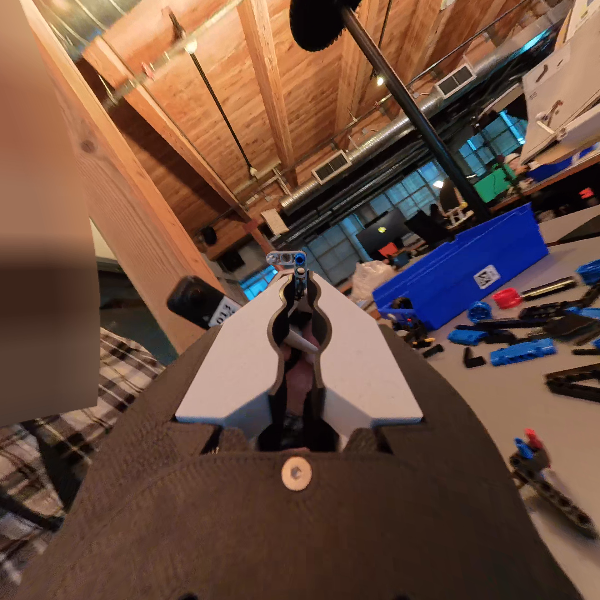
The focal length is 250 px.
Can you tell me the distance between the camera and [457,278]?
0.459 metres

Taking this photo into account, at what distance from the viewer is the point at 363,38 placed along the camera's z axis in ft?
3.326

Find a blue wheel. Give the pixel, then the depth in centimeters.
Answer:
(478, 312), 39.4 centimeters

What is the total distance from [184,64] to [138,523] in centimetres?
352.0

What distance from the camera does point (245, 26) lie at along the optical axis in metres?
2.346

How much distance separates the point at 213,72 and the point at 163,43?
0.596 meters

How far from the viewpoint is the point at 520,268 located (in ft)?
1.541

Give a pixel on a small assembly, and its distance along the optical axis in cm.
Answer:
(293, 263), 14.4 cm

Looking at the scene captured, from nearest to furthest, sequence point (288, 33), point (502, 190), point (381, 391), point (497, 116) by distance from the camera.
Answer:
point (381, 391) < point (497, 116) < point (502, 190) < point (288, 33)

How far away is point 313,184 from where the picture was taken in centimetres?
480.6

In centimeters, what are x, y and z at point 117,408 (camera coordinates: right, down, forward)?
(-19.4, 11.6, 26.8)

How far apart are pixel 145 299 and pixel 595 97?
0.931 metres

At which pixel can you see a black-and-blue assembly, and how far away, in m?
(532, 454), 0.150 m

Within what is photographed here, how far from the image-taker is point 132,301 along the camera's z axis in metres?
3.423

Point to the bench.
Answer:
[487, 422]

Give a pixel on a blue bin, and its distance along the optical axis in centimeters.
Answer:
(461,272), 45.9 centimeters

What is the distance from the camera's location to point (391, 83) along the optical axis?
1.011 m

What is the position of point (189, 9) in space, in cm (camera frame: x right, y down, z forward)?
(-90.1, -237.7, 205.8)

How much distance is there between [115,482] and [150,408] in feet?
0.055

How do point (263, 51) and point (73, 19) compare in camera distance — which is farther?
point (263, 51)

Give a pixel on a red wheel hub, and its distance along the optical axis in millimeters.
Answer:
(504,297), 380 millimeters

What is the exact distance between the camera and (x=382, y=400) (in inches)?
2.67

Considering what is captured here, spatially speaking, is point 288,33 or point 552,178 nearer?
point 552,178
